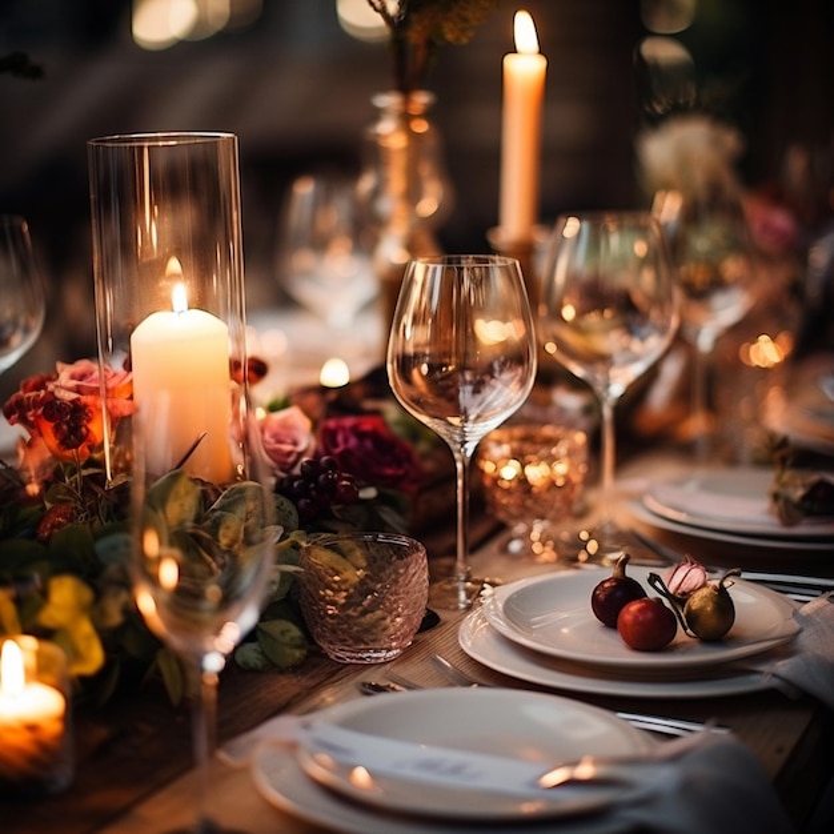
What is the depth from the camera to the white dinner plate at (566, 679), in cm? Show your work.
Edge pixels: (463, 618), (769, 689)
Physical size across the view ≈ 24.2 cm
Apparent size = √((769 - 463)² + (689 - 618)²) = 314 px
Focal length ≈ 1310 px
Depth = focal length × physical size / apparent size = 1310 × 24.2 / 314 = 101.0 cm
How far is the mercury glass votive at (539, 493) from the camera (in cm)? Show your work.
Edge pixels: (543, 424), (543, 561)
Physical size across the view ≈ 15.0 cm
Apparent size = 561 - 424 = 137 px
Depth = focal length × physical size / apparent size = 1310 × 15.0 / 137 = 143.4 cm
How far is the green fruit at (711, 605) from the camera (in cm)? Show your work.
Edge pixels: (739, 569), (699, 640)
Physical size across the view ≈ 6.4 cm
Apparent size = √((739 - 699)² + (640 - 569)²) = 81 px
Depth = focal length × physical size / apparent size = 1310 × 6.4 / 81 = 103.5 cm
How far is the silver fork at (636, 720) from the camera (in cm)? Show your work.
Edge pixels: (430, 662), (727, 732)
Physical size across the view ≈ 22.1 cm
Apparent size = √((727 - 430)² + (732 - 662)²) = 305 px
Depth = focal length × physical size / apparent size = 1310 × 22.1 / 305 = 94.9 cm
